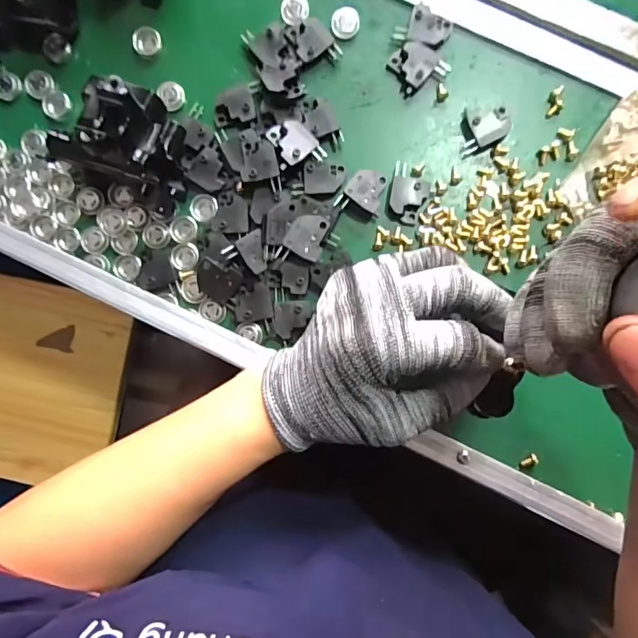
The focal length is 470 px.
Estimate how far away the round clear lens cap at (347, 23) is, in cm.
30.6
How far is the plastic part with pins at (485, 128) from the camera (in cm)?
30.2
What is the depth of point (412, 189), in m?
0.302
